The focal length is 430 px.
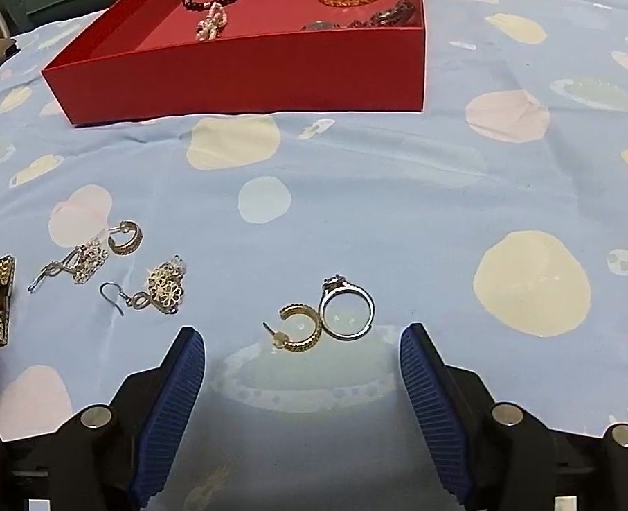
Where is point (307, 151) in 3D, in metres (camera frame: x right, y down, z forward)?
(-0.003, -0.051, 0.204)

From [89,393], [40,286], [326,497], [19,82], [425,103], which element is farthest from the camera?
[19,82]

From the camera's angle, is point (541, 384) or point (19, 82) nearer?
point (541, 384)

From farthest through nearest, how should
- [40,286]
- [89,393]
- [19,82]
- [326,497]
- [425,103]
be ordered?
[19,82]
[425,103]
[40,286]
[89,393]
[326,497]

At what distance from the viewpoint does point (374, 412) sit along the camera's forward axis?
0.428 ft

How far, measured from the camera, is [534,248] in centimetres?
15.4

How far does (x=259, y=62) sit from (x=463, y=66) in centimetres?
12.5

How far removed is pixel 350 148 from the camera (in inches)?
7.88

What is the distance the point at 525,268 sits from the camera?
150 mm

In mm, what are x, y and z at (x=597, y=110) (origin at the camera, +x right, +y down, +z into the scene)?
(163, -78, 194)

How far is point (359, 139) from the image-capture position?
0.203 m

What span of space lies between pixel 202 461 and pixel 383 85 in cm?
18.4

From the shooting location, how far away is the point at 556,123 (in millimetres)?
193

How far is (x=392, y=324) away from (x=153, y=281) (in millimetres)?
99

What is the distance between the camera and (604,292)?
13.7cm

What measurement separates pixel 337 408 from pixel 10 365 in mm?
147

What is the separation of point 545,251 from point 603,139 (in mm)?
89

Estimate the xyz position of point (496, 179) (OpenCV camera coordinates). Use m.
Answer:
(0.082, -0.033, 0.177)

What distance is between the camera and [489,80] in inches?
8.68

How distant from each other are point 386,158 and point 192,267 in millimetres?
100

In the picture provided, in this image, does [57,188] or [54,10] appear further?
[54,10]

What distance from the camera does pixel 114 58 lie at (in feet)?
0.673

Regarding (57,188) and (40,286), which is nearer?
(40,286)
